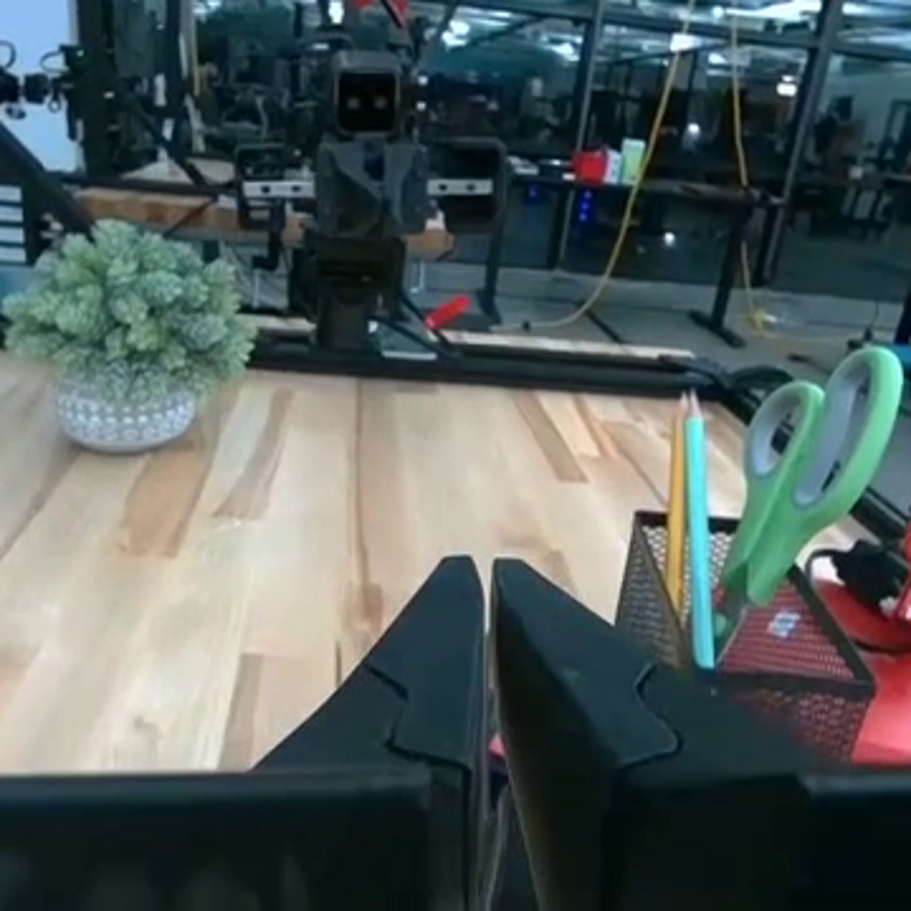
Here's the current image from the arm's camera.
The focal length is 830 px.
| closer to TCP (the green fuzzy plant/the green-handled scissors) | The green-handled scissors |
| hand-frame displacement to the teal pen | 8.7 cm right, 10.0 cm down and 16.0 cm forward |
